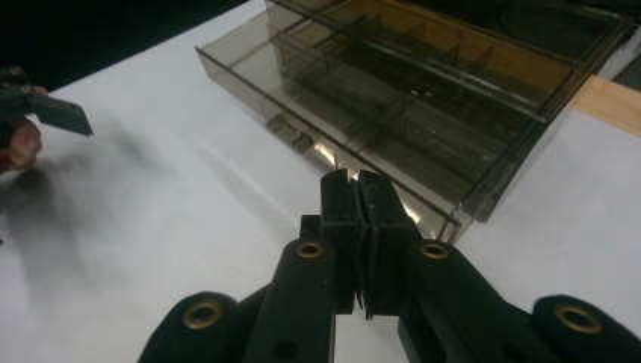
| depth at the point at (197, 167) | 30.6 cm |
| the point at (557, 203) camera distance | 25.5 cm |
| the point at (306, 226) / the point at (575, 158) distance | 29.3 cm |
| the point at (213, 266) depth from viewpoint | 24.6 cm |
